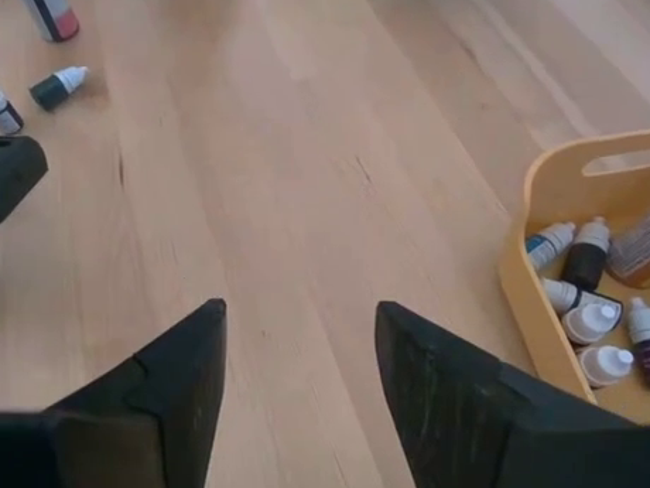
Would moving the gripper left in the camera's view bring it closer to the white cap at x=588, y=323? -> no
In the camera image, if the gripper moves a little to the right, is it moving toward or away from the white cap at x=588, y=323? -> toward
